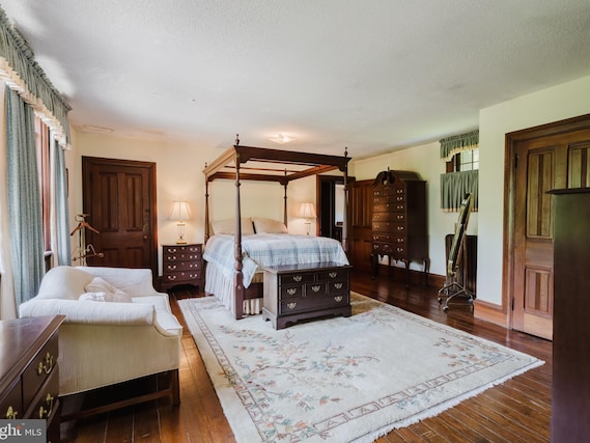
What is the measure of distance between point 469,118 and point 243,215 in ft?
13.4

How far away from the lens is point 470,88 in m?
3.03

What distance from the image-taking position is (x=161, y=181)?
5458 mm

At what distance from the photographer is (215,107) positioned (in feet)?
12.0

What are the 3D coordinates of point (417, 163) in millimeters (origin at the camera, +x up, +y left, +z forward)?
(1073, -2269, 5691)

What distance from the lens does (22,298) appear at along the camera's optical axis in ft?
7.47

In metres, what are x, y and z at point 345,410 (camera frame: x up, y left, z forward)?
(-1.19, -0.32, 1.95)

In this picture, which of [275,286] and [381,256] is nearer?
[275,286]

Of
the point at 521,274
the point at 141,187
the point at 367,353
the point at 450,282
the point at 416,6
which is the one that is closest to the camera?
the point at 416,6

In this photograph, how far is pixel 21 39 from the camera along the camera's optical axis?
2278 millimetres

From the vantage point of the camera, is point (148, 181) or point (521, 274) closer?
point (521, 274)

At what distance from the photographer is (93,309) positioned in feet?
5.77

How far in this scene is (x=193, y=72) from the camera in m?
2.77

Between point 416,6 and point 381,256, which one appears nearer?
point 416,6

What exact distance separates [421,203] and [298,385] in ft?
13.8

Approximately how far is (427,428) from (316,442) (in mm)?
666

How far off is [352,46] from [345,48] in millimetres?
52

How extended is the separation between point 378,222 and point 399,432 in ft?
14.4

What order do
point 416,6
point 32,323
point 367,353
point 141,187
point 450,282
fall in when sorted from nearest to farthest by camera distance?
point 32,323, point 416,6, point 367,353, point 450,282, point 141,187

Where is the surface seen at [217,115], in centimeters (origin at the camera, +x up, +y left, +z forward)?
(133, 97, 395)

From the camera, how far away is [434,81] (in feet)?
9.42

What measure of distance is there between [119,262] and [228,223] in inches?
72.7

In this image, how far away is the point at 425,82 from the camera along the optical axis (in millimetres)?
2901
